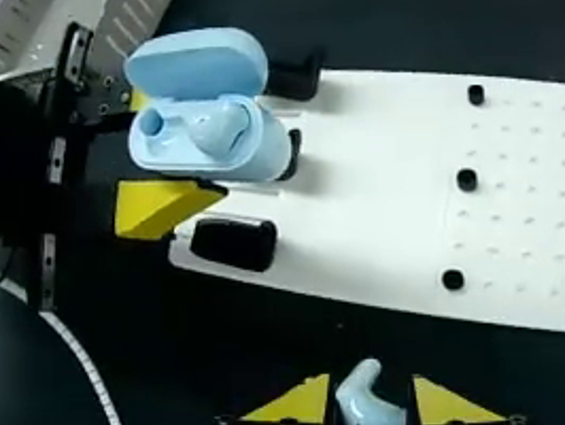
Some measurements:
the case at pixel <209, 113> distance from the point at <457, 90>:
20.9 cm
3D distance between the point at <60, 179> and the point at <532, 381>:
26.7 cm
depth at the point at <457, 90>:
27.3 cm
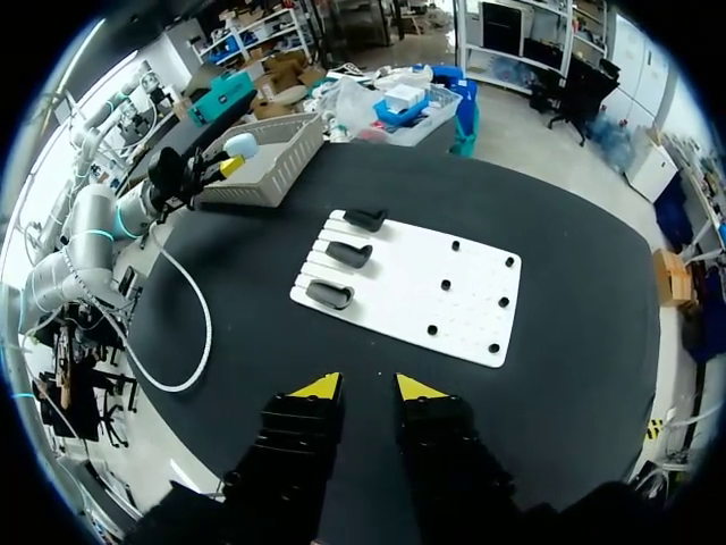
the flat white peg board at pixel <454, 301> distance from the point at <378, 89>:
110.5 cm
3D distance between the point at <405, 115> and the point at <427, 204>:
46.2 cm
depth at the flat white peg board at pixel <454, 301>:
28.7 cm
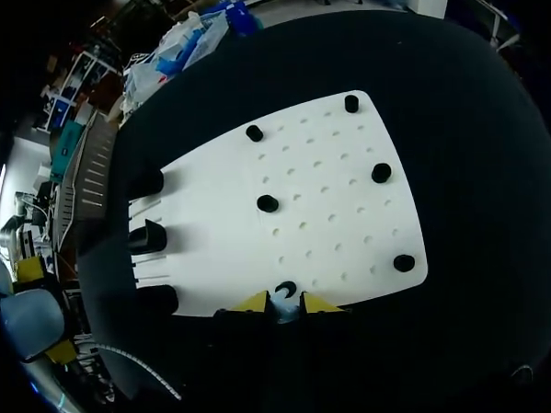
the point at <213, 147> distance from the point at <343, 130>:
11.5 cm
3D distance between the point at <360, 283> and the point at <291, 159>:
10.1 cm
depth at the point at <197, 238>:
16.0 cm
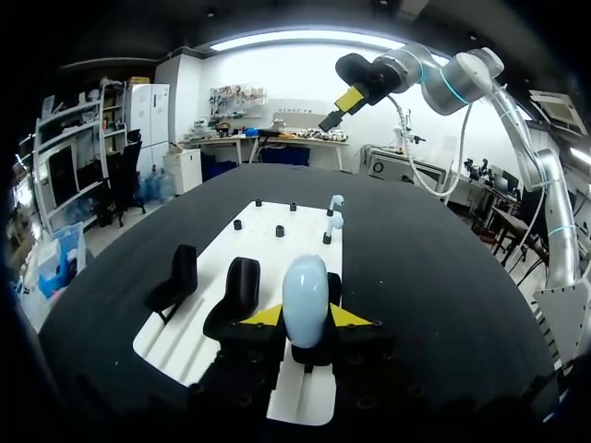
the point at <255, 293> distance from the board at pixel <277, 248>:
9.5 cm
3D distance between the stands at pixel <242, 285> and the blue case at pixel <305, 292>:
6.7 cm
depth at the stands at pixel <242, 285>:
13.2 cm
